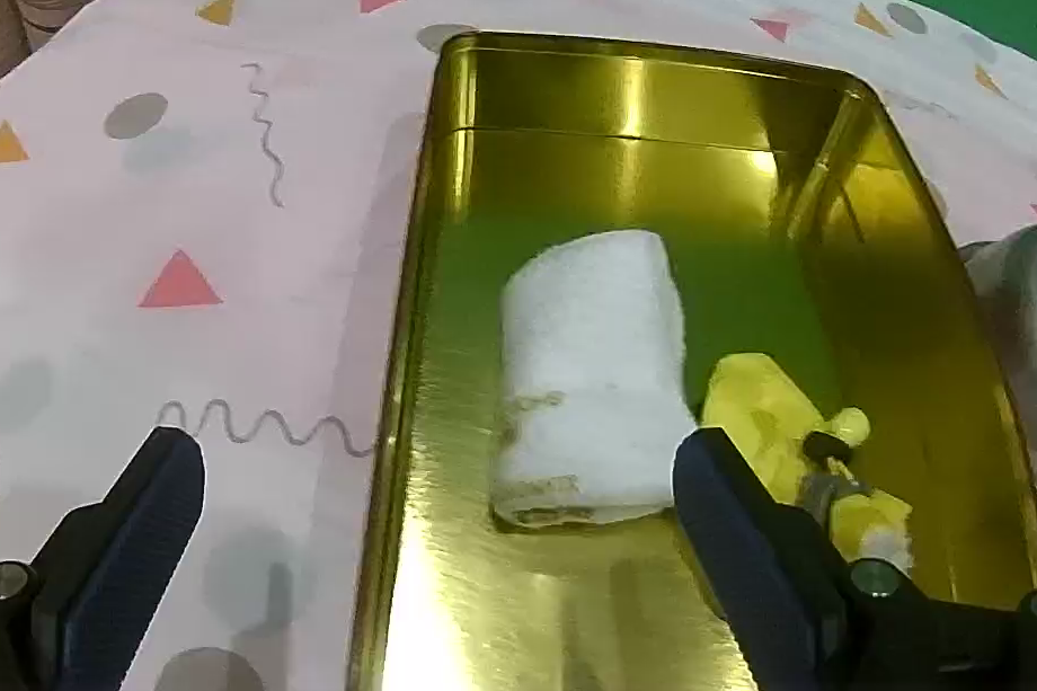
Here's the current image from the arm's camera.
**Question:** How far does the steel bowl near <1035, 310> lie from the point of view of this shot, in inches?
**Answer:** The depth is 6.9 in.

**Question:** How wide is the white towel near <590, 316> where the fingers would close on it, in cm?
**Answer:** 4.9 cm

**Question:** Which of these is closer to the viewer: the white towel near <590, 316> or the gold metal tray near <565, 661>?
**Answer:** Closer: the gold metal tray

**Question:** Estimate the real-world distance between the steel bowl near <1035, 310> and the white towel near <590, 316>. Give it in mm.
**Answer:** Straight line: 168 mm.

